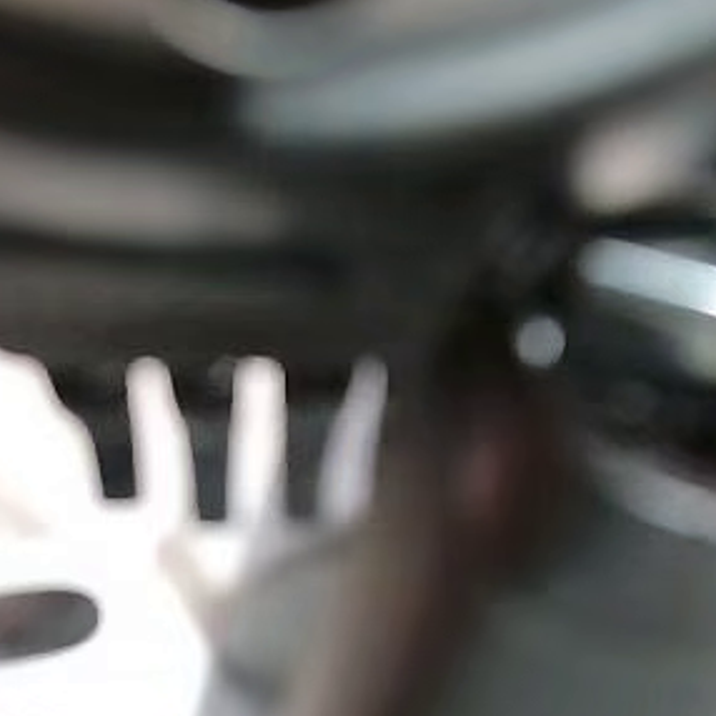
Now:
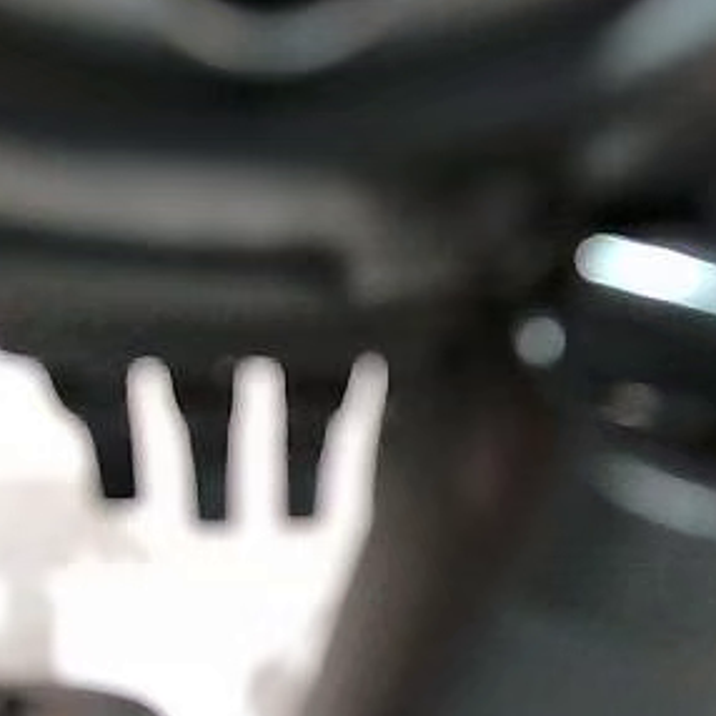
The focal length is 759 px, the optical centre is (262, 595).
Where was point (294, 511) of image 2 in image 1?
on the gripper
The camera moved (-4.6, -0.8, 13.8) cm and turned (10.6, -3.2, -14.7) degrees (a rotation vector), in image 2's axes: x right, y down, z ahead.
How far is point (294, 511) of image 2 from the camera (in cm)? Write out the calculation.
Match in image 1: it moves with the camera, so can't triangulate
Depth by eye ≈ 16.3 cm
